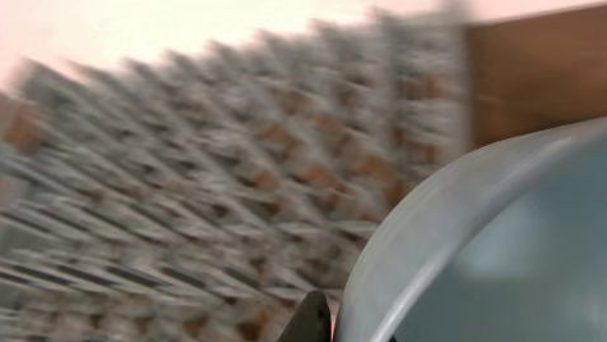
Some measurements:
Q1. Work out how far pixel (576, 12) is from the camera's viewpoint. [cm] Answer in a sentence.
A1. Measured from the camera, pixel (576, 12) is 36.3 cm away.

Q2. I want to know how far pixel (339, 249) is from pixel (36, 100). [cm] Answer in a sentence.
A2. Pixel (339, 249) and pixel (36, 100) sit about 40.8 cm from each other.

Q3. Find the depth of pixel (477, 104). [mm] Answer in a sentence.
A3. The depth of pixel (477, 104) is 362 mm.

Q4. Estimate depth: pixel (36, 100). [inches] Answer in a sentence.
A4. The camera sees pixel (36, 100) at a depth of 20.0 in.

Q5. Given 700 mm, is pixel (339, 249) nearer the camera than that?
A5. Yep

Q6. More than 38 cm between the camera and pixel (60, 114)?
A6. Yep

